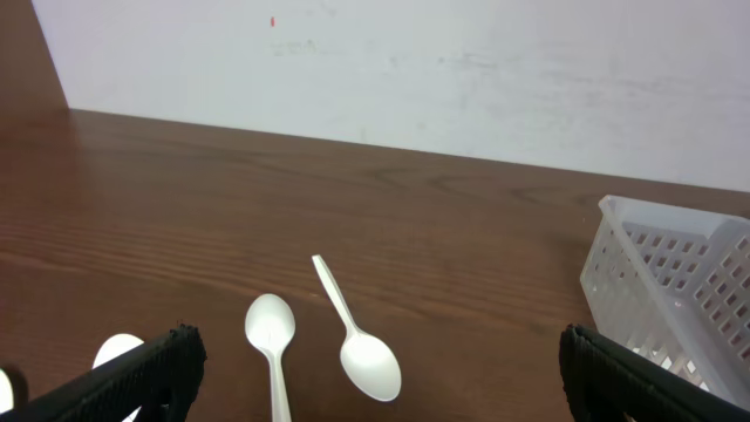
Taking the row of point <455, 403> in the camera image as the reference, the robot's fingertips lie above it.
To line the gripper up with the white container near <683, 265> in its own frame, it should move 28.7 centimetres to the right and 12.9 centimetres down.
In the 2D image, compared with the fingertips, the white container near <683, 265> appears higher.
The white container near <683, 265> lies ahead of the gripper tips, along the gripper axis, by 22.5 centimetres.
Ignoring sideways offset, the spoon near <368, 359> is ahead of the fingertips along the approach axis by 12.5 centimetres.
